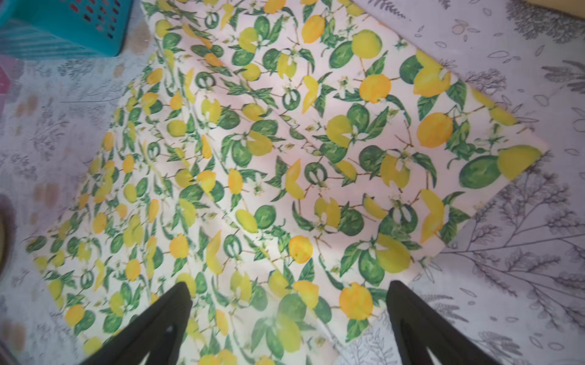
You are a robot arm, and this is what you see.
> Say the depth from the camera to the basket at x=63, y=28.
~22.9 cm
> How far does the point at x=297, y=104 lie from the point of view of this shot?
~19.1 cm
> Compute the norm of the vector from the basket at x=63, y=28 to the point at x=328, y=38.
~29.4 cm
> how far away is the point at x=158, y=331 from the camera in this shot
~7.4 cm
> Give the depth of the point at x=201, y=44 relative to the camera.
~22.0 cm
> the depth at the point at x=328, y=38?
~18.6 cm
